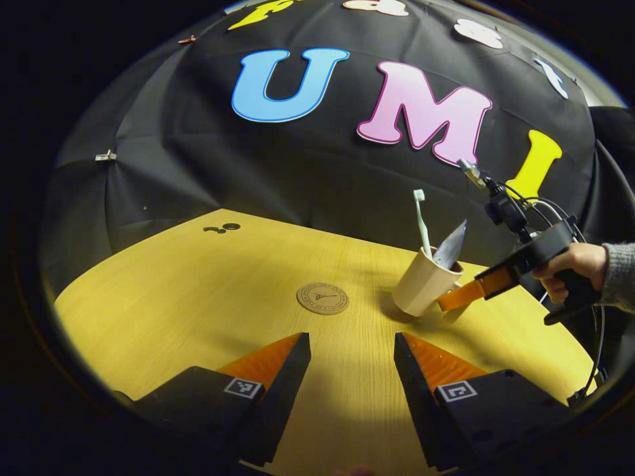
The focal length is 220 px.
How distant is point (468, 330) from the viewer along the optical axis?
287 mm

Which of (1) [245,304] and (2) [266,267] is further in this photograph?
(2) [266,267]

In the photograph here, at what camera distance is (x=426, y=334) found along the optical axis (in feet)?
0.917

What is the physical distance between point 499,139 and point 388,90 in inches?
14.66

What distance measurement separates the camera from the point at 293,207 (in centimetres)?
67.6

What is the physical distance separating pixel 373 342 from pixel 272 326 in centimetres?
14.4

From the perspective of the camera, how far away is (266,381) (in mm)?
84

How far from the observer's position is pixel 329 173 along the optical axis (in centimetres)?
57.9

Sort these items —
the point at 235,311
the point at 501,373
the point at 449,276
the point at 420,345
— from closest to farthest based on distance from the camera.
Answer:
the point at 501,373 < the point at 420,345 < the point at 449,276 < the point at 235,311

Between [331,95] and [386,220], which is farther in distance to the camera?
[386,220]

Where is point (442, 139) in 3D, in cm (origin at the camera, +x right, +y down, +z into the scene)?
(32.5, -31.3, 44.6)

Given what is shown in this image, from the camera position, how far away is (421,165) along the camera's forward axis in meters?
0.502

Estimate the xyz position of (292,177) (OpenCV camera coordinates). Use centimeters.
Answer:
(-8.0, -20.5, 61.3)

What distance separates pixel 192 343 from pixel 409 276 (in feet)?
1.086

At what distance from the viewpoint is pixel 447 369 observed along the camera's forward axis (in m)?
0.079

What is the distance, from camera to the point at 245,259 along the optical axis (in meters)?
0.438

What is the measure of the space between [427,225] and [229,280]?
1.873ft
